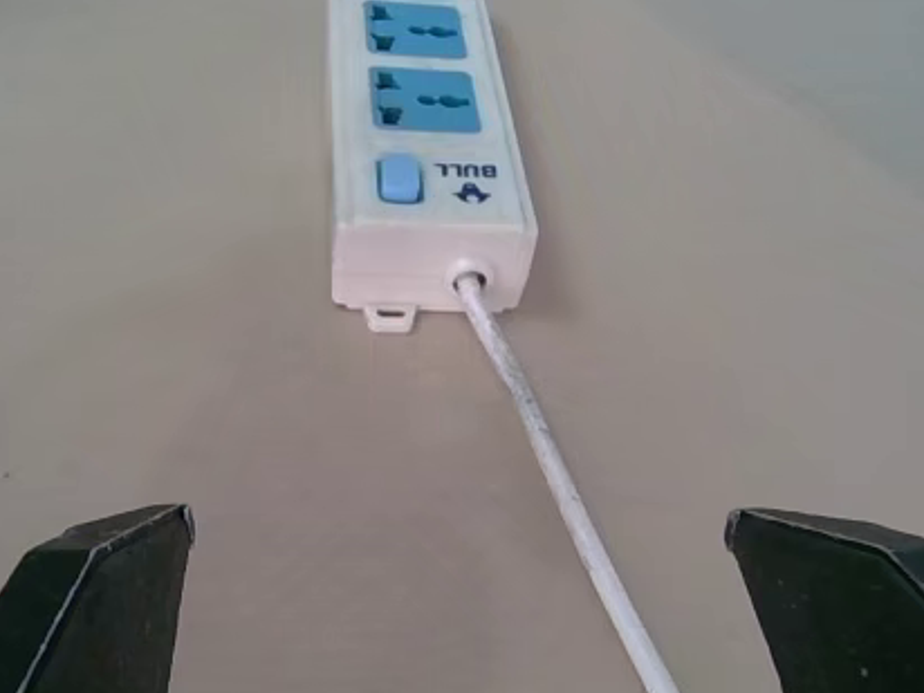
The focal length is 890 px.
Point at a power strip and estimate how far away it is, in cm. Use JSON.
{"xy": [431, 189], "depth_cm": 24.7}
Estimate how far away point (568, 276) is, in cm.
28.5
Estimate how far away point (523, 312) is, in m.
0.274
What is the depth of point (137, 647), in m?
0.084
